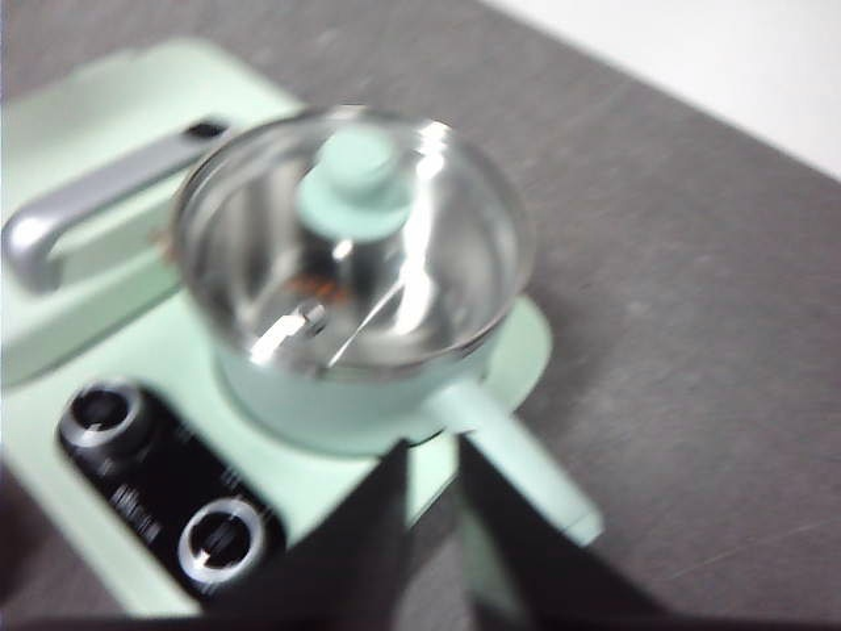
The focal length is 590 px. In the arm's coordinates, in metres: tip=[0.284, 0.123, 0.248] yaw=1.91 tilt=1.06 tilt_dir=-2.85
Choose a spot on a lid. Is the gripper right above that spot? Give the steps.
Lid: pixel (356, 225)
Where the gripper would land: below the picture
Error right in the picture ≈ -0.027 m
Error up in the picture ≈ 0.125 m
Picture right, in the arm's axes = (cos(yaw), sin(yaw)) = (cos(1.91), sin(1.91)) = (-0.333, 0.943)
Picture up, in the arm's axes = (-sin(yaw), cos(yaw)) = (-0.943, -0.333)
Move = error right × picture right + error up × picture up = -0.027 × (-0.333, 0.943) + 0.125 × (-0.943, -0.333) = (-0.109, -0.067) m
New position = tip + move = (0.284, 0.123) + (-0.109, -0.067) = (0.175, 0.056) m
Distance to move = √((-0.109)² + (-0.067)²) = 0.128 m
Lined up (within 0.02 m)? 0.128 ≥ 0.02, so no
